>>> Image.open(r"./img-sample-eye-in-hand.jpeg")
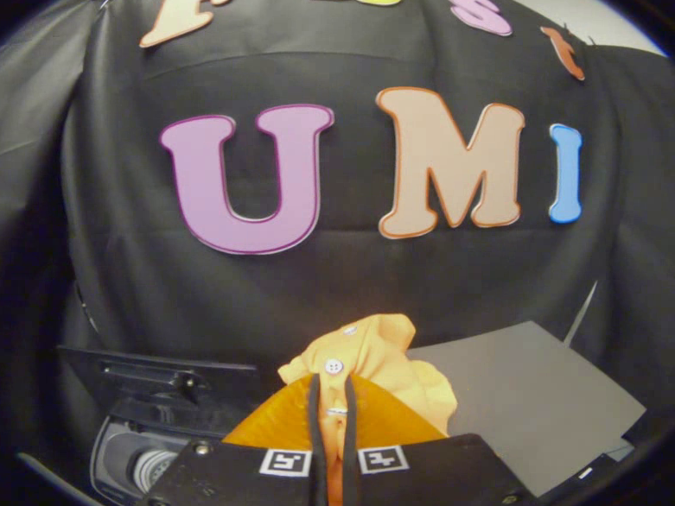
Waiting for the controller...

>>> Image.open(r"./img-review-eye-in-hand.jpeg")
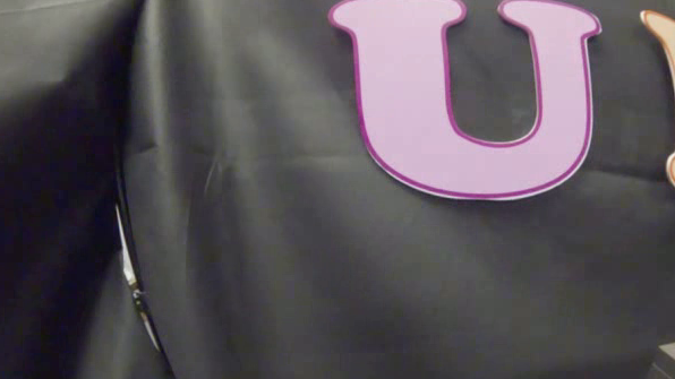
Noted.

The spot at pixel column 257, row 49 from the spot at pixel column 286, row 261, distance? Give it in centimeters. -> 23.9
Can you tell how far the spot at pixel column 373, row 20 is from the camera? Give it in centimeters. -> 31.5
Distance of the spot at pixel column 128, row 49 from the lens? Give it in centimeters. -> 30.4
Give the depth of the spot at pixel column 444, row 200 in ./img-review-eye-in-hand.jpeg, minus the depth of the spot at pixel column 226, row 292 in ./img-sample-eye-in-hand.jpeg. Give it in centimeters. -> -20.7
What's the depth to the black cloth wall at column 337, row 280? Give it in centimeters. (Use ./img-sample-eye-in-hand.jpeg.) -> 54.6
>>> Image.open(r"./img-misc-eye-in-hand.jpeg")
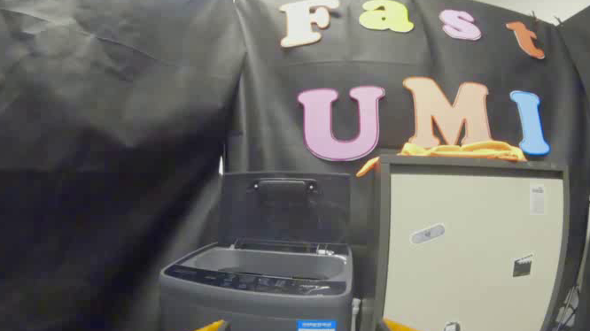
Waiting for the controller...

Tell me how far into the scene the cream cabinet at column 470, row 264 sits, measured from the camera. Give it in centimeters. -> 37.0
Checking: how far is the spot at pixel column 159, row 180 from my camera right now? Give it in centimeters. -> 68.6
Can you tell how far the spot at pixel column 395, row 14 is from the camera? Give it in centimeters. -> 103.6
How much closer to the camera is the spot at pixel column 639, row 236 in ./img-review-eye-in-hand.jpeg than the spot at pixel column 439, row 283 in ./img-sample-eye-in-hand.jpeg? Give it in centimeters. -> 27.8
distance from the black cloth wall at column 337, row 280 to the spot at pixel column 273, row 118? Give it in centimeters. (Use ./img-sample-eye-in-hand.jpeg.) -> 36.2
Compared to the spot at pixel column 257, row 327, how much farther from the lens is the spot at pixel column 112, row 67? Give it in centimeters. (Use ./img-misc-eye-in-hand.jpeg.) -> 13.2
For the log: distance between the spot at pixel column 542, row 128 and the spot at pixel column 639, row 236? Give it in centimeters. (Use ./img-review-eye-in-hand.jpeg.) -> 16.8
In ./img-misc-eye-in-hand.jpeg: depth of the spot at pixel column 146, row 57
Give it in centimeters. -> 63.6
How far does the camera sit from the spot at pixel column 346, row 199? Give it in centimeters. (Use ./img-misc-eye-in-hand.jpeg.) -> 71.2
